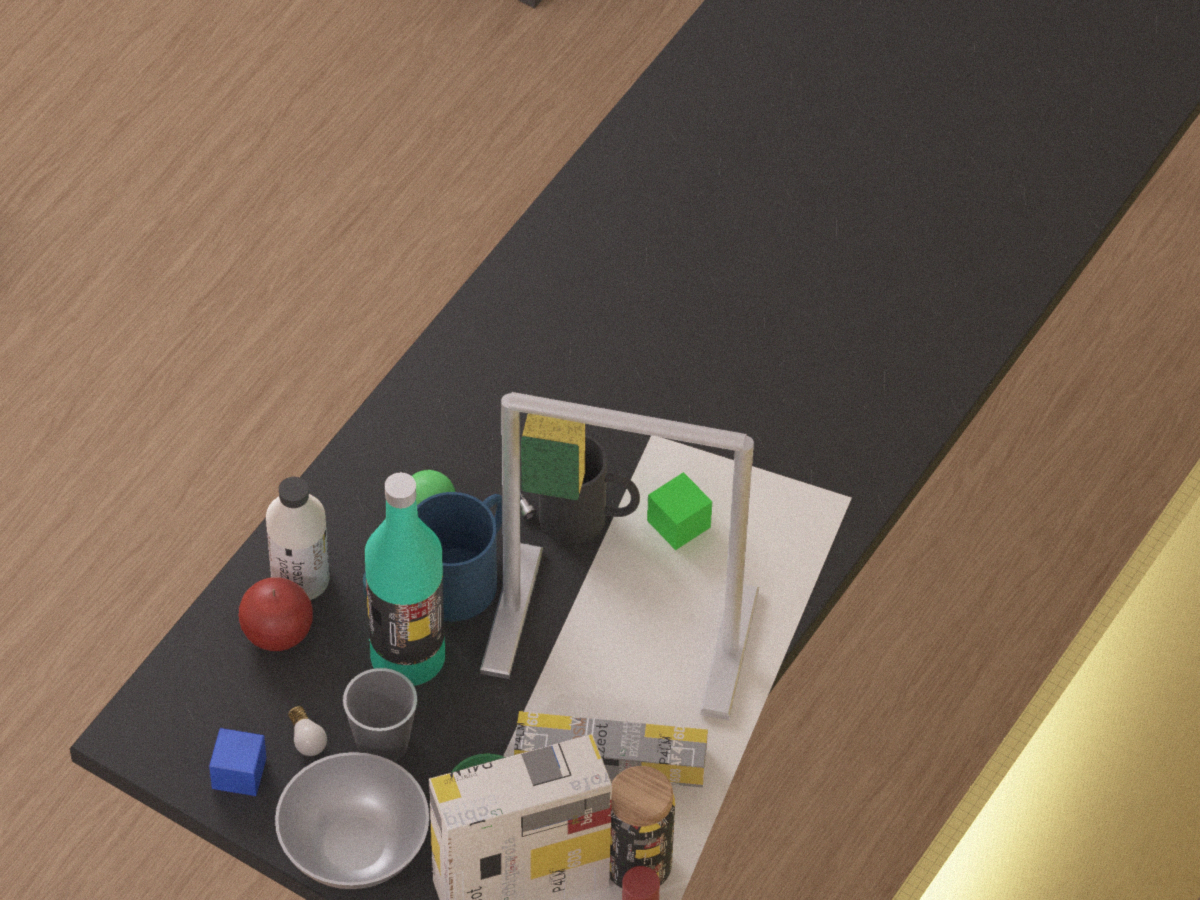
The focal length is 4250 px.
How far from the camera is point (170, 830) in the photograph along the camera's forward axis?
16.730ft

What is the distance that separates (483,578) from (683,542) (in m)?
0.228

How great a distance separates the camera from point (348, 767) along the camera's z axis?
4.206 metres

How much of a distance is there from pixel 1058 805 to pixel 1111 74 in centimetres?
110.5

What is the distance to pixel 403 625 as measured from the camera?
421.5 centimetres

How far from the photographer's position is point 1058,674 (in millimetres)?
3781

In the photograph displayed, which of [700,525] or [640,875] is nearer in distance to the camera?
[640,875]

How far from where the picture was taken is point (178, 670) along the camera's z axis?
4.315m

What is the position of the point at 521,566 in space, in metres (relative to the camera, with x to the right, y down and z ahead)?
(-0.081, 0.120, 4.379)

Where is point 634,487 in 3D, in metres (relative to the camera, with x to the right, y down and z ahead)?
(0.035, 0.038, 4.358)

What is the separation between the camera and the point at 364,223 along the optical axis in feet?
18.510

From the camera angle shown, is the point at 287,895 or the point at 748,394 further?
the point at 287,895

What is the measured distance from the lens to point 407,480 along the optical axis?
4.087 meters

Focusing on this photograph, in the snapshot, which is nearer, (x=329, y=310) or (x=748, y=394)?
(x=748, y=394)

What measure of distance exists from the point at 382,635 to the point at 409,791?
16.3 centimetres

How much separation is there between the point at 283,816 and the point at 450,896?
198mm

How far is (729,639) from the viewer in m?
4.298
